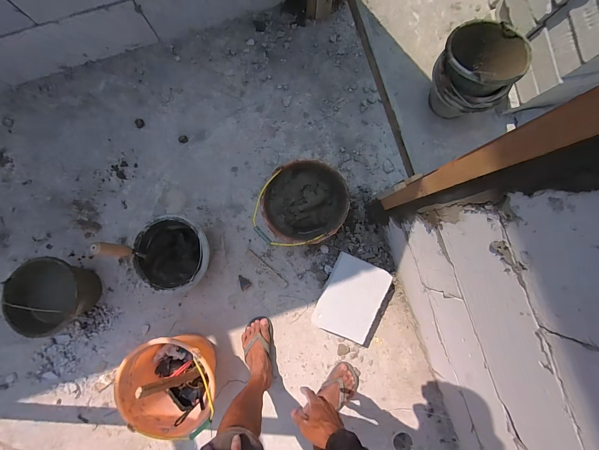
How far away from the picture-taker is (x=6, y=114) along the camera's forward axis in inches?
41.07

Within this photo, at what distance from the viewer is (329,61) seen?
1.083m

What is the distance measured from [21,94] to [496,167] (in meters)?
1.522

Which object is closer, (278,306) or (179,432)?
(179,432)

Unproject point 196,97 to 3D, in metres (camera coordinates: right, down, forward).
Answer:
(-0.404, -0.497, 1.090)

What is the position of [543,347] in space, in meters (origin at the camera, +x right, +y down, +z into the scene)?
(0.410, 0.206, 0.470)

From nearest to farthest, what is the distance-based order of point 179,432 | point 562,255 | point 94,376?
point 562,255
point 179,432
point 94,376

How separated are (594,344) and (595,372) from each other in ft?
0.157

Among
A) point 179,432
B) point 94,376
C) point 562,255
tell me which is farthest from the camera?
point 94,376

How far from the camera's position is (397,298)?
105.9 cm

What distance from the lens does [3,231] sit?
1.035 meters

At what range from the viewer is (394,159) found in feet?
3.562

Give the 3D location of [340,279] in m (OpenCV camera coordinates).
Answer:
(0.144, 0.188, 0.969)

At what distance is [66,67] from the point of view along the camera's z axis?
104.3 cm

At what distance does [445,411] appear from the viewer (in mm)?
1015

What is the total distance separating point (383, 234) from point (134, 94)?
1.104 m

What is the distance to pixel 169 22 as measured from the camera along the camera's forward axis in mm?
1001

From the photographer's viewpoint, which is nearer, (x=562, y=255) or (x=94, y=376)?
(x=562, y=255)

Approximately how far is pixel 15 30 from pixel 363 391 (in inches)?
66.43

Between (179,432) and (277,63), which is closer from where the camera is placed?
(179,432)

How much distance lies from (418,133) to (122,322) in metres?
1.347

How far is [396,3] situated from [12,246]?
5.566 ft

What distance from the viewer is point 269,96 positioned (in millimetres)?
1091
